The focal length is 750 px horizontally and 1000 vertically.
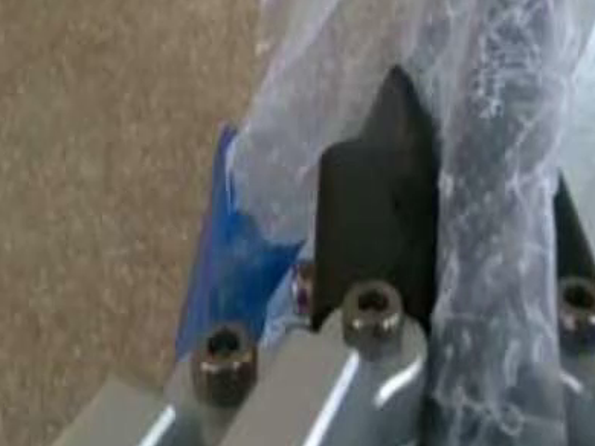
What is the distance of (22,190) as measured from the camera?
0.39 m

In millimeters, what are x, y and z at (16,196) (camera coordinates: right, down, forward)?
(-139, -11, 387)

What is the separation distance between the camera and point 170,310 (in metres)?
0.38

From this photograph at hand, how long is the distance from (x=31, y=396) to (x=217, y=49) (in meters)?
0.16

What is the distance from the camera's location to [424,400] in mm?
100

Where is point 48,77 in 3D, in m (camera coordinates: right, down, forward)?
(-0.131, -0.059, 0.405)

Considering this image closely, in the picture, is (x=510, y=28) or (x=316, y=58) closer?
(x=510, y=28)

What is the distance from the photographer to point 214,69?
1.368ft

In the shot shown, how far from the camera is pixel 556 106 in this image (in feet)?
0.33

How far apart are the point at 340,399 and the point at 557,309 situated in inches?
1.26

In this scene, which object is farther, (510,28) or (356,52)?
(356,52)

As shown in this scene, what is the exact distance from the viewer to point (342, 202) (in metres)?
0.11

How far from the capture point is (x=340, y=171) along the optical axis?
0.12 meters

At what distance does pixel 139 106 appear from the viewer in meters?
0.41

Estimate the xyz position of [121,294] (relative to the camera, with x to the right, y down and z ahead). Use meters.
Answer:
(-0.085, 0.025, 0.379)

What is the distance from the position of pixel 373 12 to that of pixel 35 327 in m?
0.28

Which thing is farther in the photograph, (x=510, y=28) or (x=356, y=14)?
(x=356, y=14)

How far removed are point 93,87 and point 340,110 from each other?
0.29m

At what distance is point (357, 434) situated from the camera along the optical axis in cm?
9.1

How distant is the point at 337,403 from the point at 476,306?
0.02 metres

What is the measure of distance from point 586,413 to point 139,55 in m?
0.35
